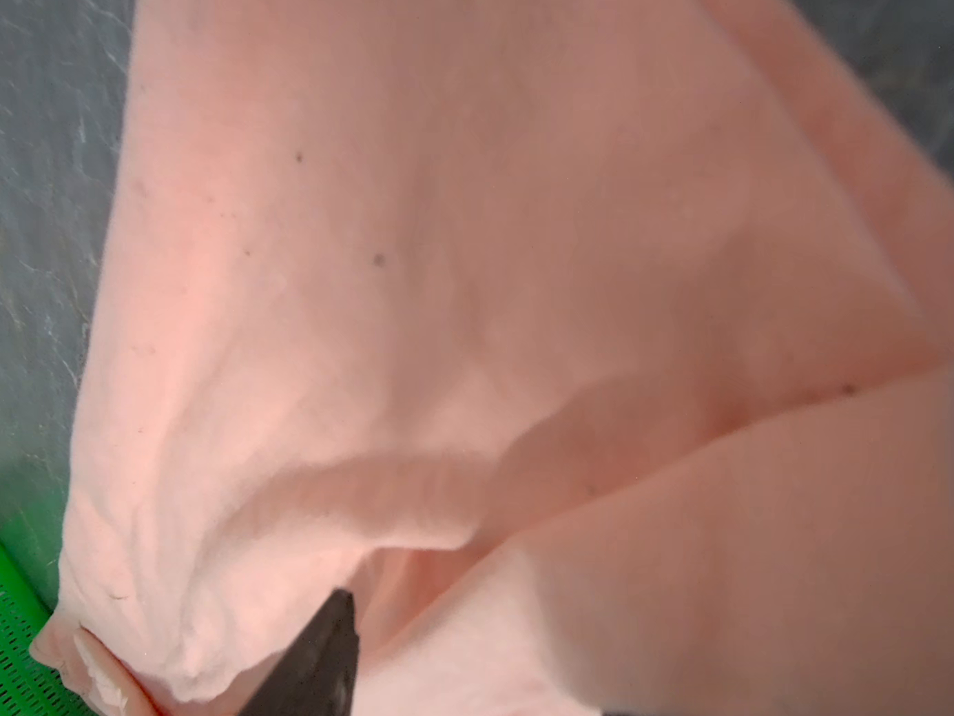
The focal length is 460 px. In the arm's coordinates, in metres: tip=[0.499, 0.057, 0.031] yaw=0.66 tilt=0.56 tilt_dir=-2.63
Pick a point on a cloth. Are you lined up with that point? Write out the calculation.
Cloth: pixel (569, 345)
Spot straight below the gripper: (501, 570)
Error right in the image ≈ 0.011 m
Error up in the image ≈ 0.051 m
Image right, in the arm's axes = (cos(yaw), sin(yaw)) = (cos(0.66), sin(0.66)) = (0.790, 0.613)
Image up, in the arm's axes = (-sin(yaw), cos(yaw)) = (-0.613, 0.790)
Move = error right × image right + error up × image up = 0.011 × (0.790, 0.613) + 0.051 × (-0.613, 0.790) = (-0.023, 0.047) m
Target = tip + move = (0.499, 0.057) + (-0.023, 0.047) = (0.476, 0.104) m
Distance to move = √((-0.023)² + 0.047²) = 0.052 m
Lined up (within 0.02 m)? 0.052 ≥ 0.02, so no
